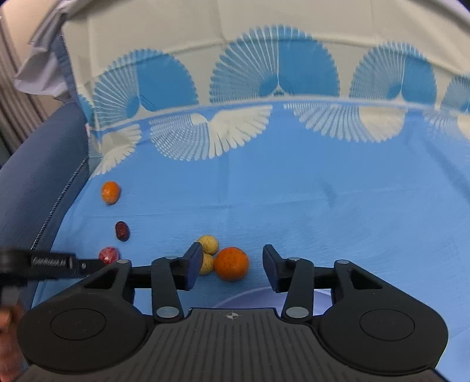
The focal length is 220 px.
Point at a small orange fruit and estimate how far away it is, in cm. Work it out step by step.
Location: (231, 263)
Edges: (213, 264), (248, 264)
Span in pixels = 248 - 213 = 35 px
Actual span ~ 3.9 cm
Distance from the camera = focal length * actual span / span in pixels = 220 * 3.9 / 35 = 24.5 cm
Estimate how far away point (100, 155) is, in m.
0.490
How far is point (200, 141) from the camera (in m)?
0.419
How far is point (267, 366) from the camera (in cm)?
3.7
